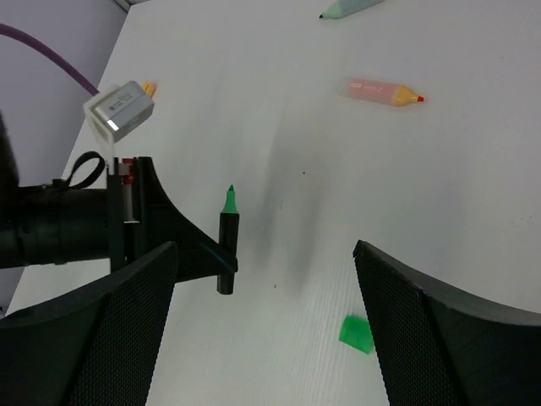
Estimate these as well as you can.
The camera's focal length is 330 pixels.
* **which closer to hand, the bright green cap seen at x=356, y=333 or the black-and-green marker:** the black-and-green marker
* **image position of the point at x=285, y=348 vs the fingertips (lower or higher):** lower
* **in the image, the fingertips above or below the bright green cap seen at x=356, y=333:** above
